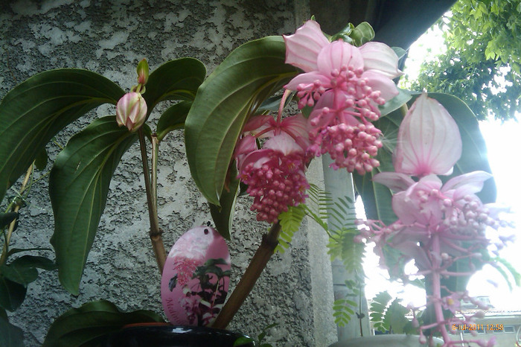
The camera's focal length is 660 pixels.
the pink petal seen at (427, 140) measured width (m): 0.078
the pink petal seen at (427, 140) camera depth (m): 0.663
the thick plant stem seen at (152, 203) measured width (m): 0.013
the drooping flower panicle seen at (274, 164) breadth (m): 0.077
